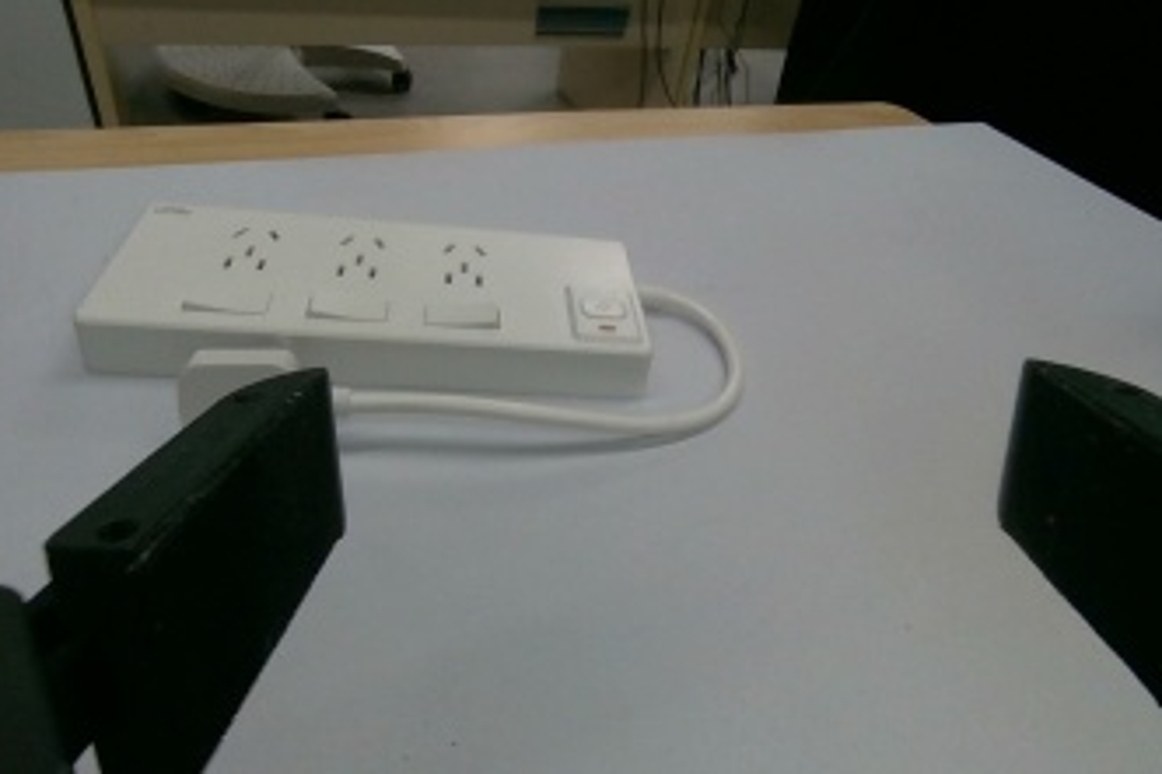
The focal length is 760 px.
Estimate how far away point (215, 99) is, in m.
1.681
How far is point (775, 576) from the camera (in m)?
0.261
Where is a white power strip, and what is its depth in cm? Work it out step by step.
Pixel: (407, 306)
Edge pixels: (97, 285), (642, 316)
Apparent span = √((642 − 97)² + (316 − 285)²) = 546 px
Actual span ≈ 21.0 cm
Depth = focal length × actual span ÷ apparent span = 760 × 21.0 ÷ 546 = 29.2 cm
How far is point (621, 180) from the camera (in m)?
0.479
